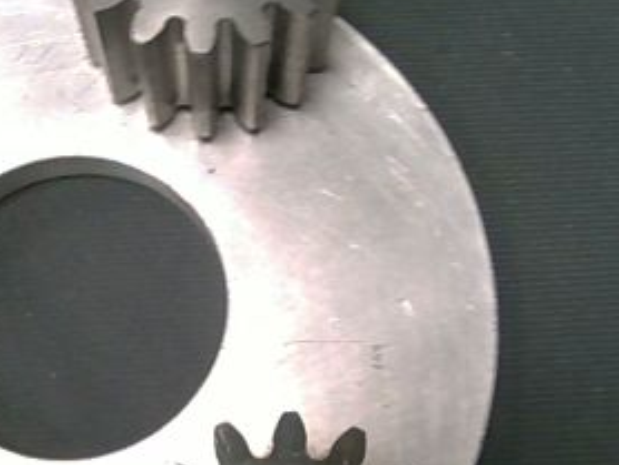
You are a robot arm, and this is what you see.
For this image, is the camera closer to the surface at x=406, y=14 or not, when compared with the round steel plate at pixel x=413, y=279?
no

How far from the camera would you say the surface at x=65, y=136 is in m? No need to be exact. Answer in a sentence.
The surface at x=65, y=136 appears at a camera distance of 0.15 metres.

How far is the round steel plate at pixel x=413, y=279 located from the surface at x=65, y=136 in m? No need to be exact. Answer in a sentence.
The segment joining the round steel plate at pixel x=413, y=279 and the surface at x=65, y=136 has a length of 0.06 metres.

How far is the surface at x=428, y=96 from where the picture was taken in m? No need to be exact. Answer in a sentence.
The z-distance from the camera to the surface at x=428, y=96 is 0.16 metres.

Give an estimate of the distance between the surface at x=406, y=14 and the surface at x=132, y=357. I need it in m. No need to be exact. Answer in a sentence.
The Euclidean distance from the surface at x=406, y=14 to the surface at x=132, y=357 measures 0.08 metres.

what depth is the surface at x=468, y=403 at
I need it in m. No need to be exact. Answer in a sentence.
From the look of it, the surface at x=468, y=403 is 0.14 metres from the camera.

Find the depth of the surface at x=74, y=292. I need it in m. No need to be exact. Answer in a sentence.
From the lens, the surface at x=74, y=292 is about 0.14 metres away.

